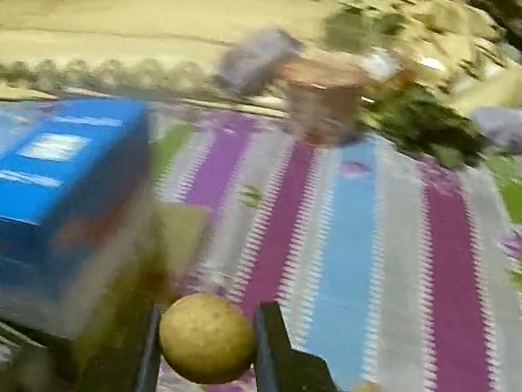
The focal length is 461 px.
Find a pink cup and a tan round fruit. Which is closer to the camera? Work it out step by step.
Pink cup: pixel (320, 100), depth ≈ 62.1 cm
Tan round fruit: pixel (208, 338), depth ≈ 11.0 cm
Depths: 11.0 < 62.1
Answer: tan round fruit
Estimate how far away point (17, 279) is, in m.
0.278
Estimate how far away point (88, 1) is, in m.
1.187
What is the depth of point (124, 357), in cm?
9.9
